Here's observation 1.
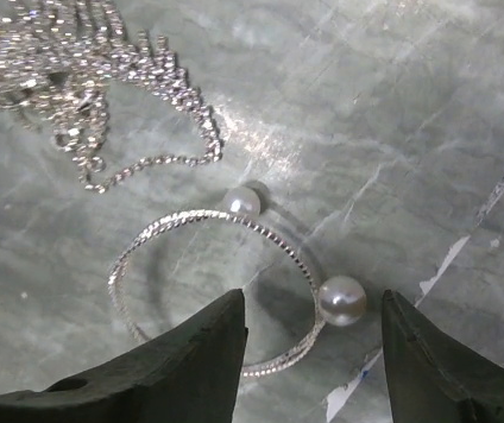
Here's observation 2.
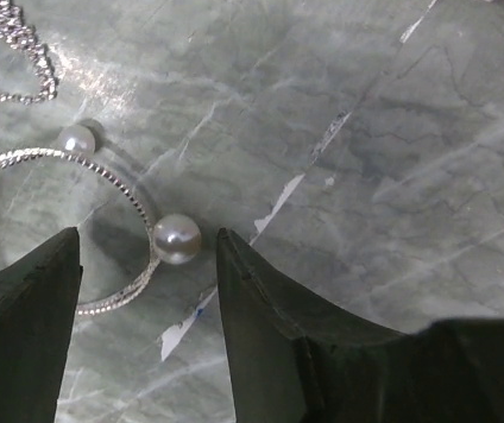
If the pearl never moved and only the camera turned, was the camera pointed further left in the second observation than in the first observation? no
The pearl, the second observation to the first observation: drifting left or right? right
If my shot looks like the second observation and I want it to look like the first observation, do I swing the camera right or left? left
